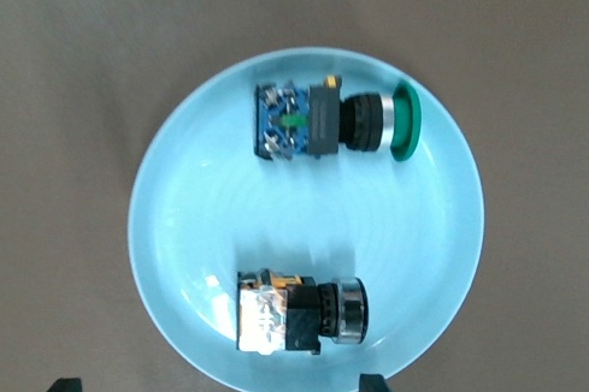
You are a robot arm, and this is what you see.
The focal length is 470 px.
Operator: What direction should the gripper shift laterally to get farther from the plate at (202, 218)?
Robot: Right
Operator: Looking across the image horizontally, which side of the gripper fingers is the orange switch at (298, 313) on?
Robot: Right
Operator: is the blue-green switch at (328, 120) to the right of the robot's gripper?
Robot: Yes
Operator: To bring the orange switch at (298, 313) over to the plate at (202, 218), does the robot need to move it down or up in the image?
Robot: Up
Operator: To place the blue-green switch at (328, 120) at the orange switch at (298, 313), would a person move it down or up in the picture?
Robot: Down
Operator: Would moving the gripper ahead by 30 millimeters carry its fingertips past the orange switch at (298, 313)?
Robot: No
